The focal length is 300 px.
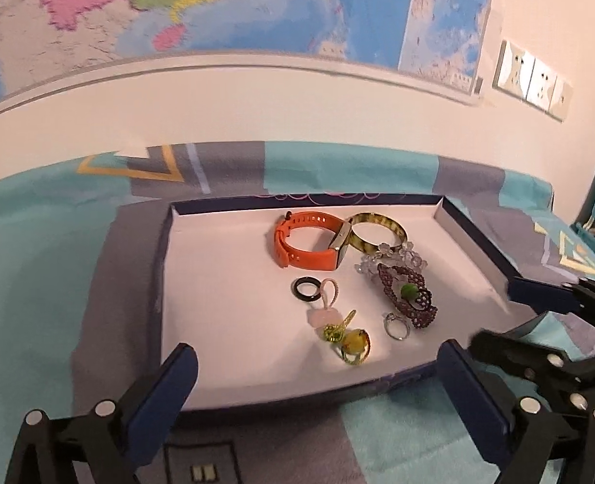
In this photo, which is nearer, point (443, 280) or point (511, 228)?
point (443, 280)

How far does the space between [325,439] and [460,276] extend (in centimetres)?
20.5

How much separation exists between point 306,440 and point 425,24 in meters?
0.456

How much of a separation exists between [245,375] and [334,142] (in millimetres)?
310

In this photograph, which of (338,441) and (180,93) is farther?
(180,93)

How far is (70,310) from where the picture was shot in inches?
7.28

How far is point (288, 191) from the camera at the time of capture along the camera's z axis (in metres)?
0.380

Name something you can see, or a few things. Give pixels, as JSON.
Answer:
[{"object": "tortoiseshell bangle", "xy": [377, 231]}, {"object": "silver ring", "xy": [396, 328]}, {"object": "cloth", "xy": [49, 287]}, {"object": "orange watch", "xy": [305, 243]}, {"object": "clear bead bracelet", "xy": [406, 255]}, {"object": "black ring", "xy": [295, 287]}]

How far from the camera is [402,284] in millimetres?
231

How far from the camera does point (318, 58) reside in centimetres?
30.8

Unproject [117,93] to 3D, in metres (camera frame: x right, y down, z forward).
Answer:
(-0.220, -0.184, 0.281)

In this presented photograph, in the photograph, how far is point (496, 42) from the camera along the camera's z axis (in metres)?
0.302

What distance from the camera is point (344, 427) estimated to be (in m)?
0.145

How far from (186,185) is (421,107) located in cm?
33.7

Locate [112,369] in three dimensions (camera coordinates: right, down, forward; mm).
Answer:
(-122, 80, 153)

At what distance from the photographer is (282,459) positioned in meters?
0.127

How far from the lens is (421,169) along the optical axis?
40.5cm

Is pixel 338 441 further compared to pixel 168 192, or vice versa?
pixel 168 192
